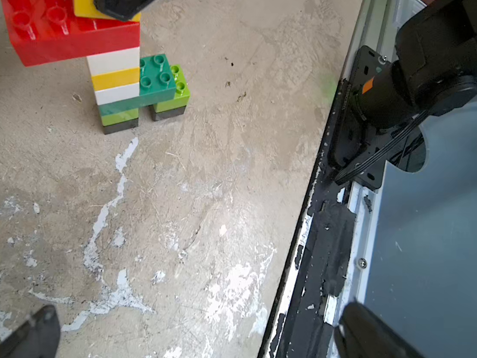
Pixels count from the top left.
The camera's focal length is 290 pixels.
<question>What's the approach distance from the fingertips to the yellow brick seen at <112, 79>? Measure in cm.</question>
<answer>13 cm</answer>
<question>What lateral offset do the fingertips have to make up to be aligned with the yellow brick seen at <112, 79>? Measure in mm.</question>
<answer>left: 61 mm</answer>
